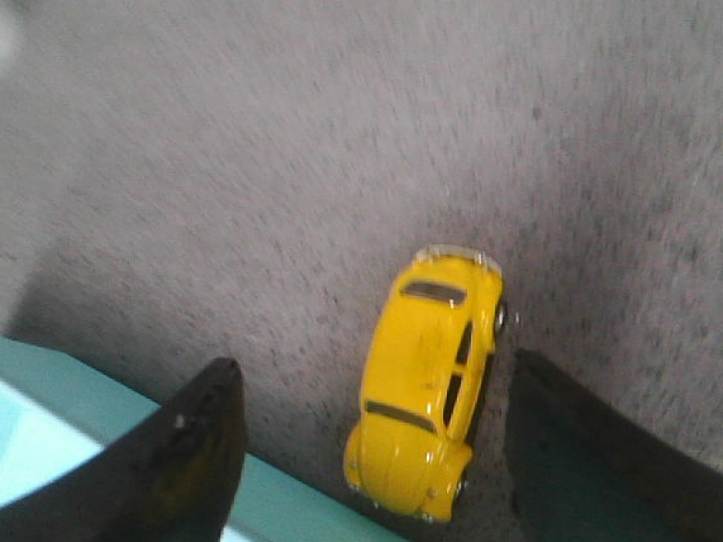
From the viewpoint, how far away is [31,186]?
41.8 cm

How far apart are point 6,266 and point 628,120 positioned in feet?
1.223

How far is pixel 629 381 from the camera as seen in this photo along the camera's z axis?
237mm

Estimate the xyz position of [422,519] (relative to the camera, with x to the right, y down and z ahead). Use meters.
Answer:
(0.024, 0.100, 0.255)

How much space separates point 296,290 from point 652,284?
0.160 metres

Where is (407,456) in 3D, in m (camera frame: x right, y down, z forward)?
(0.017, 0.067, 0.230)

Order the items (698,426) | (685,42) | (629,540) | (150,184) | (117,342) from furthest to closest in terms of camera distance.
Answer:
(150,184) > (117,342) > (685,42) > (698,426) > (629,540)

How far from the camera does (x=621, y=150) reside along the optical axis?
26.4cm

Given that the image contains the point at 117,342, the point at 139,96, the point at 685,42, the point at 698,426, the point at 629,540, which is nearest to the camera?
the point at 629,540

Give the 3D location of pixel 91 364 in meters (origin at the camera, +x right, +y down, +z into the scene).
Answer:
(-0.149, 0.051, 0.352)

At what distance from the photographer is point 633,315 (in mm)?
243

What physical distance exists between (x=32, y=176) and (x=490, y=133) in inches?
12.16

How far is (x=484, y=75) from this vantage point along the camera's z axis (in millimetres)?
301

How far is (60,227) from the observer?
396 millimetres

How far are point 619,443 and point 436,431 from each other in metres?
0.149

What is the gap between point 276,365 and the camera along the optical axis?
0.996 feet

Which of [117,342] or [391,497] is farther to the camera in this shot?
[117,342]

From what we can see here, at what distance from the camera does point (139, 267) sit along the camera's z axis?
35.8cm

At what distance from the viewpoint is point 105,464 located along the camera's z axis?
0.076 m

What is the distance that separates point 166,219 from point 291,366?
4.91 inches

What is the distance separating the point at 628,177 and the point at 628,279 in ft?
0.144

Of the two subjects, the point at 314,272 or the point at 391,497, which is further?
the point at 314,272

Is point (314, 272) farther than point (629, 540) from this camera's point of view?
Yes
